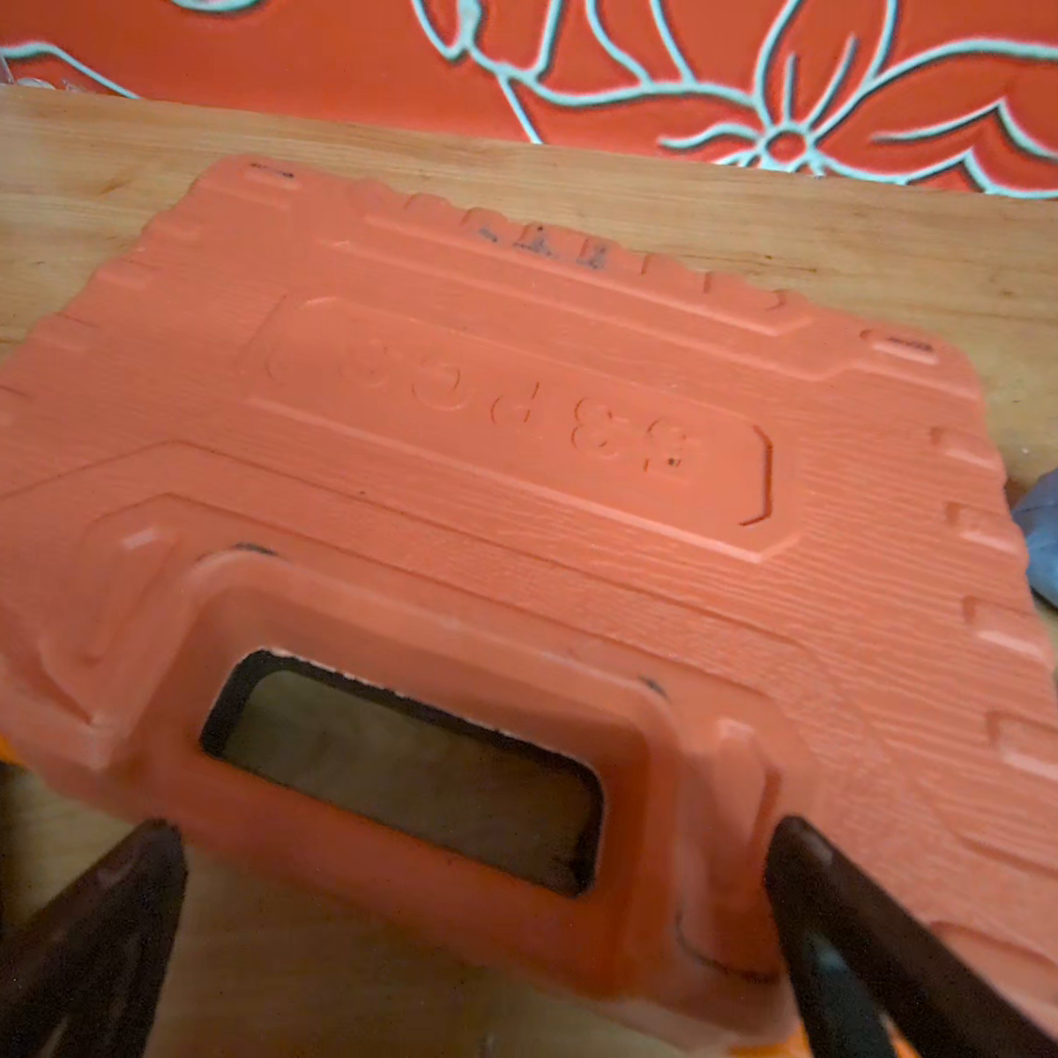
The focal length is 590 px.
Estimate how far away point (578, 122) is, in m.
0.37
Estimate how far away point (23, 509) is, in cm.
12.9
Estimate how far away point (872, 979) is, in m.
0.07
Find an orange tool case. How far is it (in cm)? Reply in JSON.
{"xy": [525, 475], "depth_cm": 14.3}
